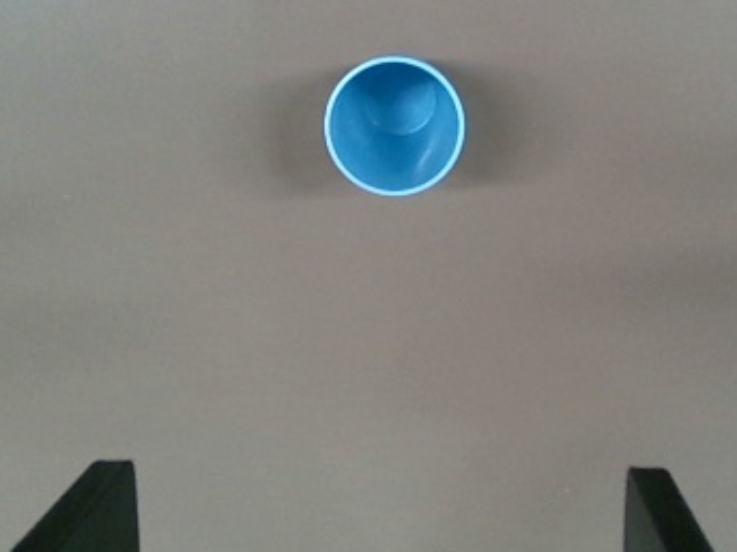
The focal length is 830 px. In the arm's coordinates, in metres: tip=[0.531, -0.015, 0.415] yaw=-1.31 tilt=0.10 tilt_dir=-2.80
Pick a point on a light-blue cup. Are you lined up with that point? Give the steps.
Light-blue cup: pixel (392, 114)
Where the gripper would land: (415, 141)
Offset right in the image: about -0.016 m
Offset up in the image: about 0.016 m
Image right, in the arm's axes = (cos(yaw), sin(yaw)) = (cos(-1.31), sin(-1.31)) = (0.258, -0.966)
Image up, in the arm's axes = (-sin(yaw), cos(yaw)) = (0.966, 0.258)
Move = offset right * image right + offset up * image up = -0.016 * (0.258, -0.966) + 0.016 * (0.966, 0.258) = (0.011, 0.020) m
Goal = tip + move = (0.531, -0.015) + (0.011, 0.020) = (0.542, 0.005) m
Distance to move = sqrt(0.011^2 + 0.020^2) = 0.023 m
Lined up (within 0.02 m)? 0.023 >= 0.02, so no
